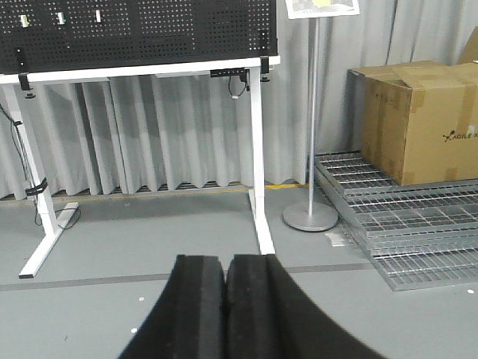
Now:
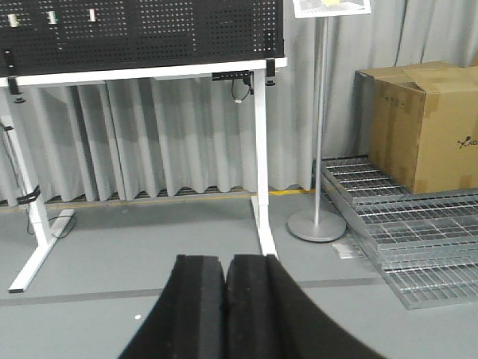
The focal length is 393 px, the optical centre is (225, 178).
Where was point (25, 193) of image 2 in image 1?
[33, 185]
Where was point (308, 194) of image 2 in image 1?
[303, 188]
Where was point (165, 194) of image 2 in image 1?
[166, 188]
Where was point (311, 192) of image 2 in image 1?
[306, 185]
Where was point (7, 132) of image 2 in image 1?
[17, 127]
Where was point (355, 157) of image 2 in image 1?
[348, 152]
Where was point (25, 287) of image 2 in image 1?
[34, 273]
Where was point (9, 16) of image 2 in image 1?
[21, 17]
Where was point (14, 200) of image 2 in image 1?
[22, 194]
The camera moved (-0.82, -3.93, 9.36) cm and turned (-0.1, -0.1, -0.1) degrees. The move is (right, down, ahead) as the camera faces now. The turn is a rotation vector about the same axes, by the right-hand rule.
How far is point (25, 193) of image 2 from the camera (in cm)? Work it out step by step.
In image 1: (33, 185)
Lens distortion: small
Corrected for the turn = (33, 185) rotated by (0.1, 0.1, 0.1) degrees = (34, 184)
Shift in x = 34 − 25 = 9 px, too small to triangulate
Depth ≈ 175.5 cm
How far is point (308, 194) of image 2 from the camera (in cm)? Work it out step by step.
In image 1: (303, 188)
Lens distortion: small
Corrected for the turn = (303, 188) rotated by (0.1, 0.1, 0.1) degrees = (304, 187)
Shift in y = 187 − 194 = -7 px, too small to triangulate
Depth ≈ 228.7 cm
